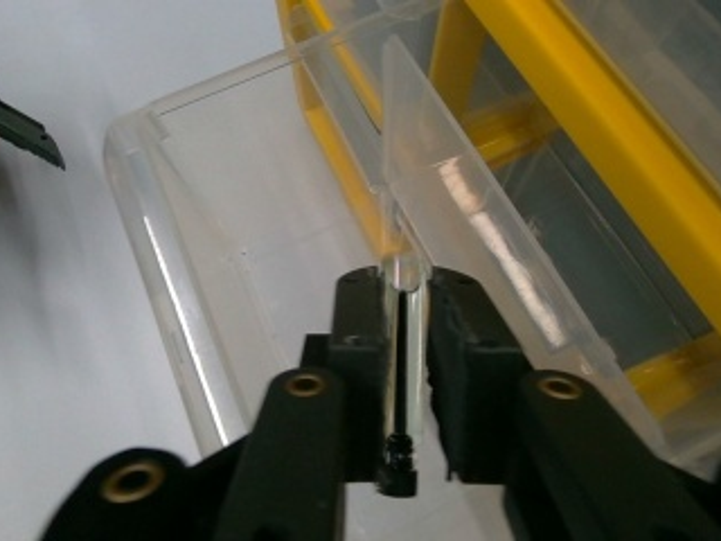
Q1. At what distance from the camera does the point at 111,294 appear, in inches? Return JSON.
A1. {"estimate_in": 12.2}

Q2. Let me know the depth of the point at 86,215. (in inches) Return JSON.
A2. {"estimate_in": 13.1}

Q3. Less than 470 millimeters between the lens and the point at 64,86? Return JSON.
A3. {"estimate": true}

